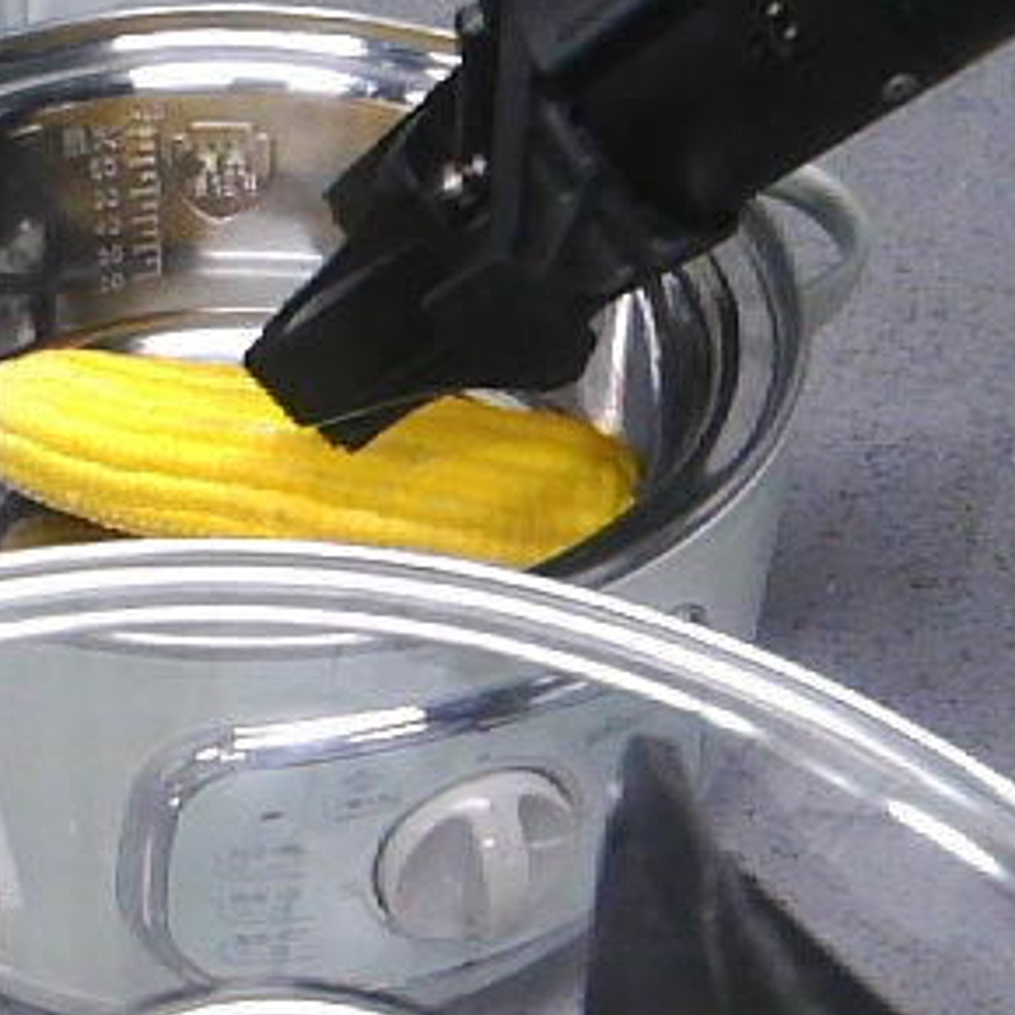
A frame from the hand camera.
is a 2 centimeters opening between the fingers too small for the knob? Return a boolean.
true
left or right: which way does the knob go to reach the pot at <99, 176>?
left
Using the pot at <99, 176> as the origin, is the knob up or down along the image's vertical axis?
down
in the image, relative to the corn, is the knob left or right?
right
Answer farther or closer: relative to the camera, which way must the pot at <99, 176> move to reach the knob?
closer
